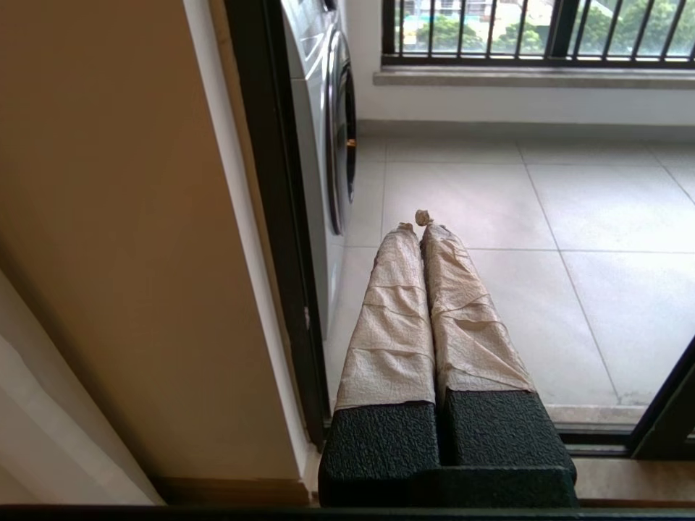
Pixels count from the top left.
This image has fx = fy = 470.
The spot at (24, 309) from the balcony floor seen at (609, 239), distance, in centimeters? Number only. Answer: 161.0
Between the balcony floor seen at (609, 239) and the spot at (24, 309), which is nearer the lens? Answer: spot at (24, 309)
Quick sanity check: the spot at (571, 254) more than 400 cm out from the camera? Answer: No.
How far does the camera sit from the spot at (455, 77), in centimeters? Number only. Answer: 197.2
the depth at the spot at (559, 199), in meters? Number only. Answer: 1.737
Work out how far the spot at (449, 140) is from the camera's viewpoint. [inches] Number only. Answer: 83.3
